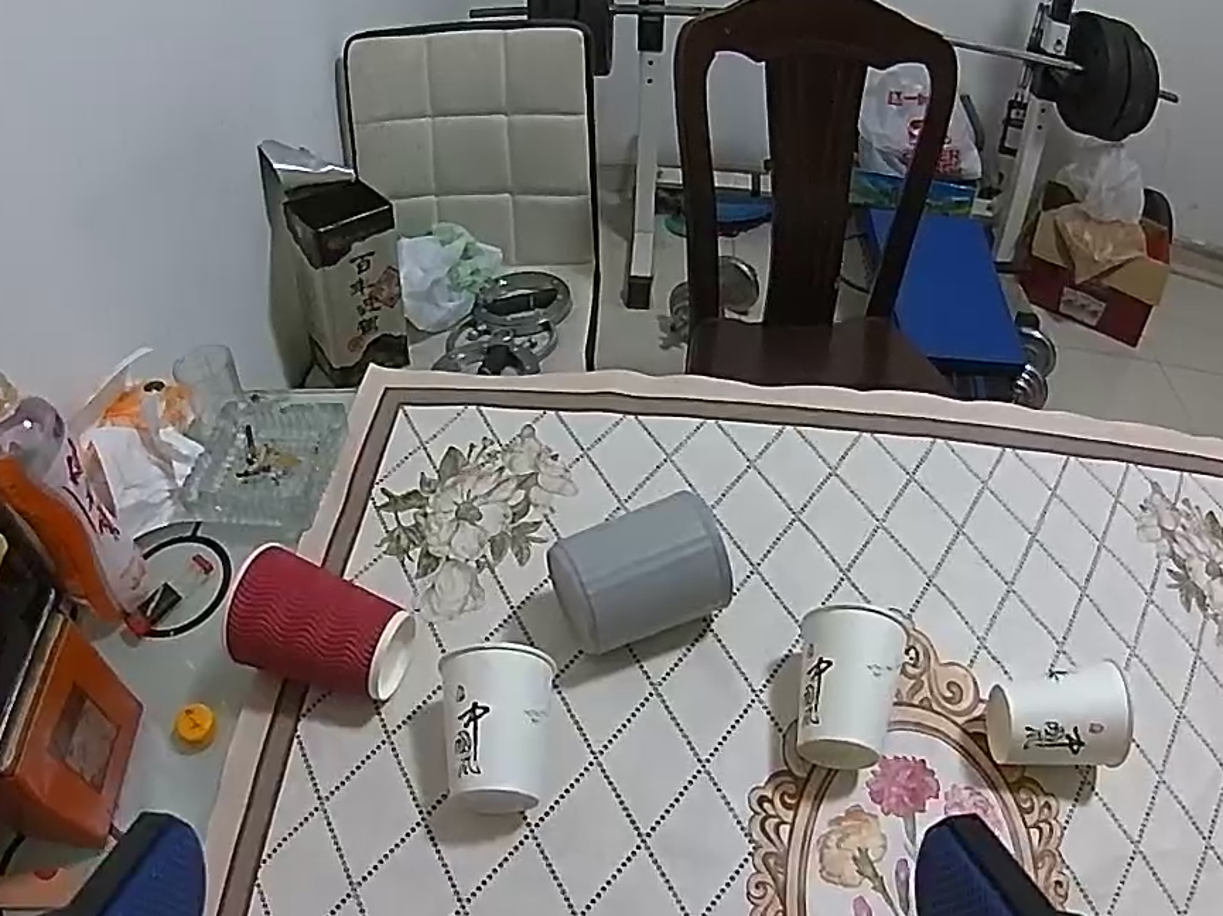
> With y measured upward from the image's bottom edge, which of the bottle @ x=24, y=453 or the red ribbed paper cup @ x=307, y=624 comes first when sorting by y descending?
the bottle
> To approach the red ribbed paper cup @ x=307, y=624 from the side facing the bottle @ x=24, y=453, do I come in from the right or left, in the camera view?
left
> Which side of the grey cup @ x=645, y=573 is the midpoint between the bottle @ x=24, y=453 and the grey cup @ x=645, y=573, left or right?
left
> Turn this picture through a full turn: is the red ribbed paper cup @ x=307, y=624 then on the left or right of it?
left
